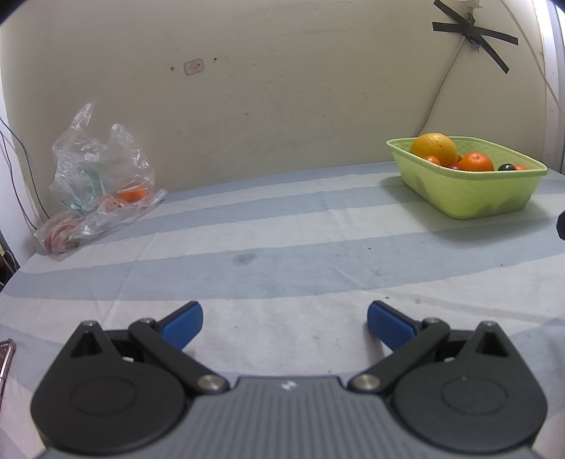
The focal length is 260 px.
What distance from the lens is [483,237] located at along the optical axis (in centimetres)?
19.1

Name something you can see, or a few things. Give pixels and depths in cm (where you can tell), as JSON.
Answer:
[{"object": "clear plastic bag", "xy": [95, 179]}, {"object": "light green basket", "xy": [473, 197], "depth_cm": 19.6}, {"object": "big yellow-orange citrus", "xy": [434, 147], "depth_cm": 26.5}, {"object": "dark plum", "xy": [507, 167]}, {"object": "orange fruit", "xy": [131, 194], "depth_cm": 39.4}]

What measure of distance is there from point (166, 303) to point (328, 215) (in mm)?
179

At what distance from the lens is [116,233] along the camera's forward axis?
1.125 ft

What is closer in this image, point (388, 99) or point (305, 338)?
point (305, 338)

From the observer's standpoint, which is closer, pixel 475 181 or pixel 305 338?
pixel 305 338

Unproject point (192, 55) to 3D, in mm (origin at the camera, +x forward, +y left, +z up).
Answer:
(333, 158, 309)

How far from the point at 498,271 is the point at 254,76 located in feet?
1.368

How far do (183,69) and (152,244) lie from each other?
0.299 meters

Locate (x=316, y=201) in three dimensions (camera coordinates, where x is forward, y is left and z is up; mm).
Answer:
(305, -33, 48)

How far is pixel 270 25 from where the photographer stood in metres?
0.310

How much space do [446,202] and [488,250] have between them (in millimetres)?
65

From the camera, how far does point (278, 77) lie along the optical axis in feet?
1.190

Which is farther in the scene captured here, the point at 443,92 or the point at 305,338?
the point at 443,92

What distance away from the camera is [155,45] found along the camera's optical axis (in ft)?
1.032

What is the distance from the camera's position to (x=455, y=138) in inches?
12.42

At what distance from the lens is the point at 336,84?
0.366 meters

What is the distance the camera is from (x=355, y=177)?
363 millimetres
